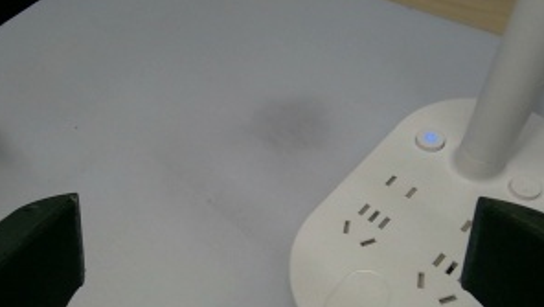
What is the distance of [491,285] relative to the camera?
8.8 centimetres

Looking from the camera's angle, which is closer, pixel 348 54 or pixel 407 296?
pixel 407 296

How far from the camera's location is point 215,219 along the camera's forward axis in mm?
265

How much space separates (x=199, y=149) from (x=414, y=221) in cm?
16.2

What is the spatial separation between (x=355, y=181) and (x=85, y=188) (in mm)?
205

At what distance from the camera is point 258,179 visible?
27.9cm

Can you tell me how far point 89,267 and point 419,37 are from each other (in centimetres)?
30.6

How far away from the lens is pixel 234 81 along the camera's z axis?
0.343 m

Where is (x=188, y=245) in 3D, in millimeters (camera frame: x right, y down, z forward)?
(-55, 61, 257)

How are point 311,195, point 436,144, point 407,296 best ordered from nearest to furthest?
1. point 407,296
2. point 436,144
3. point 311,195

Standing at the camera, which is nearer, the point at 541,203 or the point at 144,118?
the point at 541,203

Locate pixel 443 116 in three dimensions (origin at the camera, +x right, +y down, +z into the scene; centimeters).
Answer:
(10.1, -2.1, 25.1)

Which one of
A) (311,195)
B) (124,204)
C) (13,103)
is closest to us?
(311,195)

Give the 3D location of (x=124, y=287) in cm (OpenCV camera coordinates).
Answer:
(-9.6, 8.7, 24.6)

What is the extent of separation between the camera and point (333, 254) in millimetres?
209

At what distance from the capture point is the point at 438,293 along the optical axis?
0.625ft

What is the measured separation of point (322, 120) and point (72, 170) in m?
0.204

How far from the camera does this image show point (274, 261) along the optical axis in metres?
0.241

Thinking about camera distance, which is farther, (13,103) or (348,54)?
(13,103)

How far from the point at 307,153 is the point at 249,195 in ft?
0.169

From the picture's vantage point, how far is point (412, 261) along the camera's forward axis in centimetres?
20.1

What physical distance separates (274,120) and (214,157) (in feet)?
0.178

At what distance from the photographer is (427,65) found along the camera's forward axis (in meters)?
0.317
